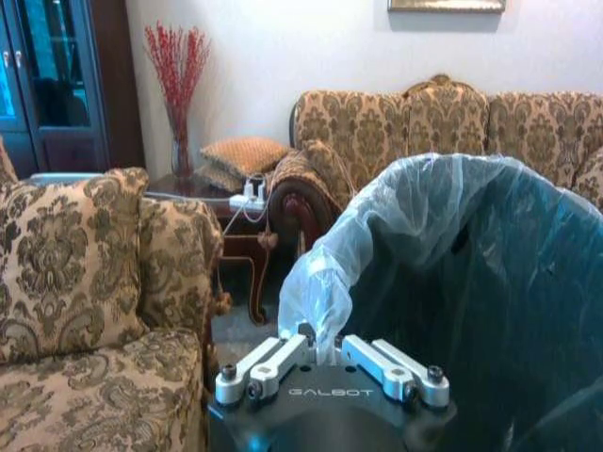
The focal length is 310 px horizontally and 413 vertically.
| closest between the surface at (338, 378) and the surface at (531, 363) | the surface at (338, 378) |
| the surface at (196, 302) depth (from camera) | 92.2 cm |
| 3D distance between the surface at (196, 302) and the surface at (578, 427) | 88.3 cm |
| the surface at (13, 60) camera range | 174.9 cm |
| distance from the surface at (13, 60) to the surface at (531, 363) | 252.2 cm |
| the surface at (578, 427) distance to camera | 21.9 cm |
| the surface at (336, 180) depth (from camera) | 158.6 cm |
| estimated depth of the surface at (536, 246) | 23.2 cm |
